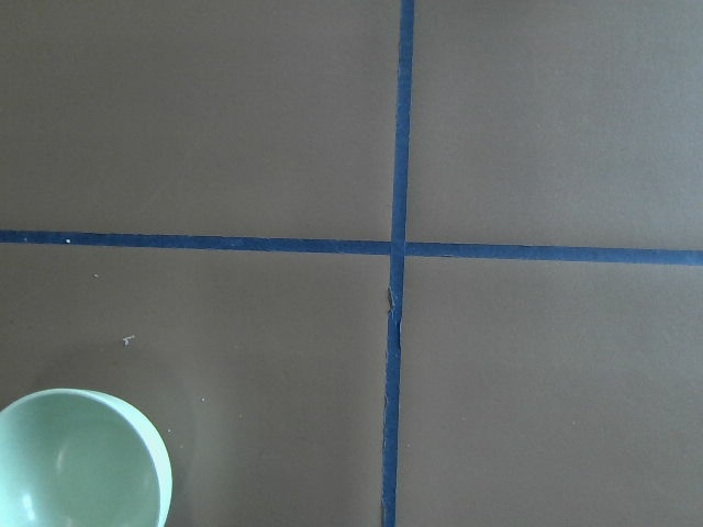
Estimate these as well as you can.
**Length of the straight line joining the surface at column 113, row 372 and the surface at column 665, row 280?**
The segment joining the surface at column 113, row 372 and the surface at column 665, row 280 has a length of 0.40 m.

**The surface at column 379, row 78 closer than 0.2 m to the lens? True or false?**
false

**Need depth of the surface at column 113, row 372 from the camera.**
From the viewpoint of this photo, the surface at column 113, row 372 is 0.38 m away.

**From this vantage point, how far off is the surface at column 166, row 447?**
The picture puts the surface at column 166, row 447 at a depth of 0.38 m.

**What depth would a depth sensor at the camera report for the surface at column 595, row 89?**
The distance from the camera to the surface at column 595, row 89 is 0.36 m.

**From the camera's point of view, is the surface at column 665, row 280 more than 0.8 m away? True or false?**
false

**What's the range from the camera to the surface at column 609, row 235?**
The camera is separated from the surface at column 609, row 235 by 0.36 m.

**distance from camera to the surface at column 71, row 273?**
The depth of the surface at column 71, row 273 is 0.39 m.

